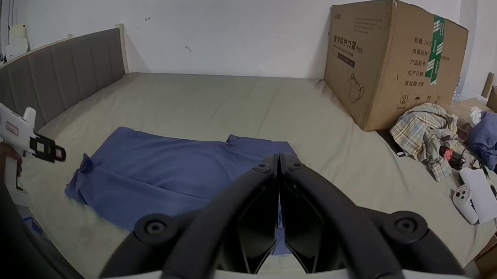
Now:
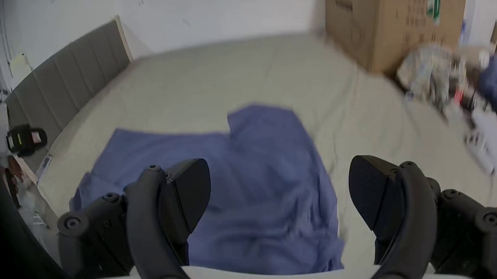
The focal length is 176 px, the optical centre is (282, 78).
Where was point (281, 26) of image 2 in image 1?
[281, 71]
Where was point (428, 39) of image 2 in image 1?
[424, 100]
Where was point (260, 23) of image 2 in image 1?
[262, 65]
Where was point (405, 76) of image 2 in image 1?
[398, 134]
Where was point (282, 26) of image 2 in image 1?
[282, 71]
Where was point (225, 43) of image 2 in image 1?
[224, 78]
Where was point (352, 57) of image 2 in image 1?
[348, 112]
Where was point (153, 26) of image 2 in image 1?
[155, 45]
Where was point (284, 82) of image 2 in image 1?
[282, 132]
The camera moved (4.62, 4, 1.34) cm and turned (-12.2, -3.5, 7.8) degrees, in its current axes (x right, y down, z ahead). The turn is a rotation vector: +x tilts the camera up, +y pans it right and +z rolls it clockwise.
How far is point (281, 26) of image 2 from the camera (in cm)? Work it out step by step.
In image 1: (281, 71)
Lens distortion: small
With the camera's turn undone = (281, 71) rotated by (12.2, 3.5, -7.8) degrees = (288, 32)
Disparity in x = 288 − 281 = 7 px, too small to triangulate
Estimated depth ≈ 111.4 cm
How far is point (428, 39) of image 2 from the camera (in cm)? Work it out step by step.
In image 1: (424, 100)
Lens distortion: too large to triangulate
Estimated depth ≈ 53.9 cm
